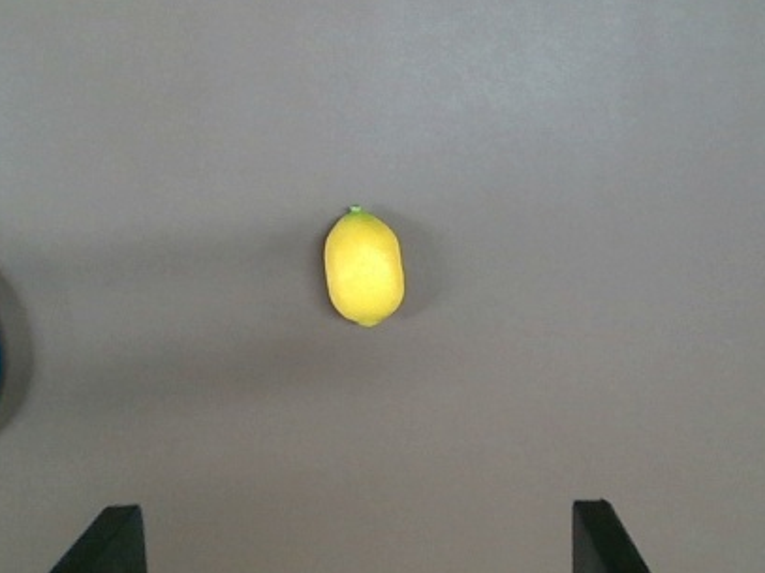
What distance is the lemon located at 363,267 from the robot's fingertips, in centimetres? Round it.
37 cm
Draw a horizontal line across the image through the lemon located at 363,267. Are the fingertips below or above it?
below
